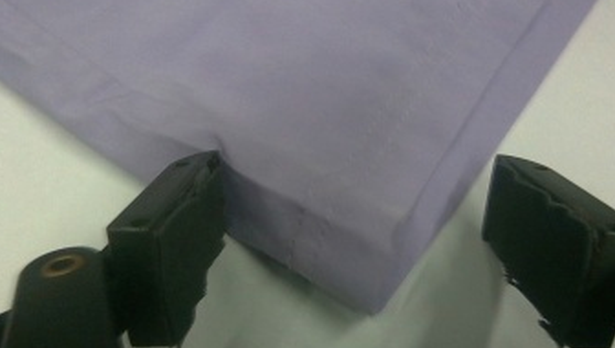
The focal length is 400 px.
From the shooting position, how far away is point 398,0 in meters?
0.166

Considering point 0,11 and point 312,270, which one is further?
point 0,11

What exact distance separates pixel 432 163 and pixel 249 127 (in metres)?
0.060

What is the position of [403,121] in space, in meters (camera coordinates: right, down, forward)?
(0.033, -0.018, 0.134)

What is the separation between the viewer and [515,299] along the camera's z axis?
0.131m

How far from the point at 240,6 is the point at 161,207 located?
122 millimetres

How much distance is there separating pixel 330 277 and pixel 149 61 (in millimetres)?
105

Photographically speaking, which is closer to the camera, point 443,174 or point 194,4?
point 443,174

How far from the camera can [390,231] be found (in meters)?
0.104

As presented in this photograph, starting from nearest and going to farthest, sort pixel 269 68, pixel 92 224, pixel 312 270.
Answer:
pixel 312 270 → pixel 92 224 → pixel 269 68

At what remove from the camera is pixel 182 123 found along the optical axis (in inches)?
5.06

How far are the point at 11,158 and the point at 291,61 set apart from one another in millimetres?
110

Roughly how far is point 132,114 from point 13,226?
5.9 cm

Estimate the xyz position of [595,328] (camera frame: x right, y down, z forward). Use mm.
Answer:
(52, 28, 70)

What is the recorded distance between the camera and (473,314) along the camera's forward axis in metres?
0.129

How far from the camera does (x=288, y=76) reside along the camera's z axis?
146 millimetres

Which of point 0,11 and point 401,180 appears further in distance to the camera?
point 0,11

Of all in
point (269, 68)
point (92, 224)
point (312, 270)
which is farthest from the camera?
point (269, 68)

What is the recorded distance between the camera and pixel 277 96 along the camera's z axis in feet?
0.459

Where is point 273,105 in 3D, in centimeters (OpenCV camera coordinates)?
(-1.2, -2.4, 13.7)

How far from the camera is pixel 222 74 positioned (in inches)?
5.76

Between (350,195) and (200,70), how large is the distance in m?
0.076

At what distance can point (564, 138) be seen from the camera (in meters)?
0.157
